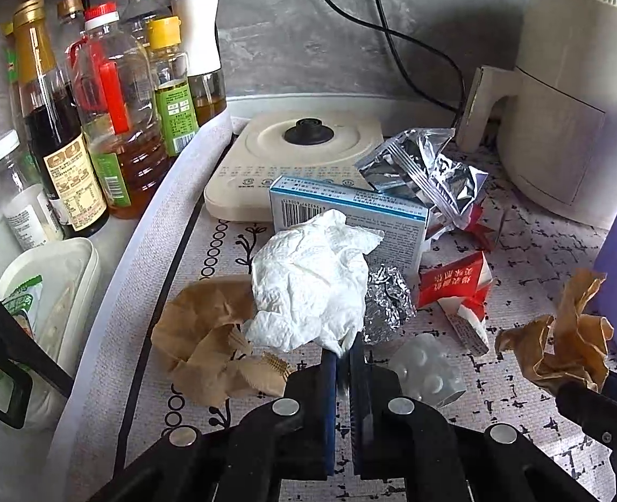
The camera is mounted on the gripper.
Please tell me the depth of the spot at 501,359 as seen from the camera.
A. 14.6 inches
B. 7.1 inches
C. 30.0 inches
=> B.
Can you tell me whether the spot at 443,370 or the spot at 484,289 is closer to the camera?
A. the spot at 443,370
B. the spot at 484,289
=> A.
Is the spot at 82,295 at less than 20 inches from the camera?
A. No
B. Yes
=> B.
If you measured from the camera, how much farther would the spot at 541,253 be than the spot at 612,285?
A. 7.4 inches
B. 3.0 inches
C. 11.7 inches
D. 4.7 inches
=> B.
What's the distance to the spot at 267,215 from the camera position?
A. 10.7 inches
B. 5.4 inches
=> A.
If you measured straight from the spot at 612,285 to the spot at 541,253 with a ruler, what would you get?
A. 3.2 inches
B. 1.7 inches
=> A.
